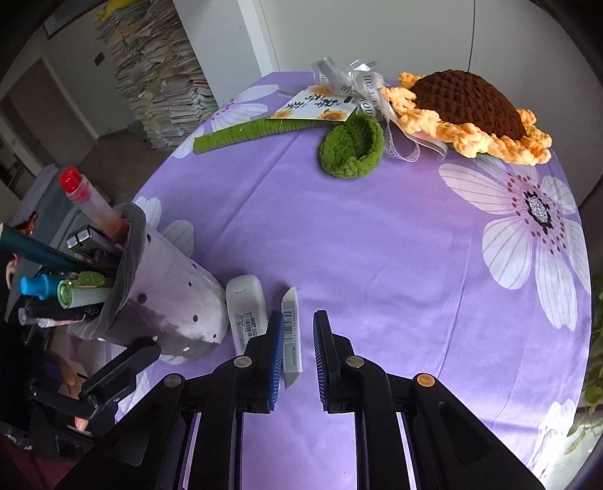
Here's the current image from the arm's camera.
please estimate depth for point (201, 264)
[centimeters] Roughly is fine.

approx. 18 cm

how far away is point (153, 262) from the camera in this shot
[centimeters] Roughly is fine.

approx. 9 cm

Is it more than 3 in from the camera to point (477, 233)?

yes

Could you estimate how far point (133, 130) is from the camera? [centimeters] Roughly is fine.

approx. 129 cm

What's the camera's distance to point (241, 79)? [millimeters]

approx. 531 mm

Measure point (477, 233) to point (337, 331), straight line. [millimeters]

approx. 142 mm

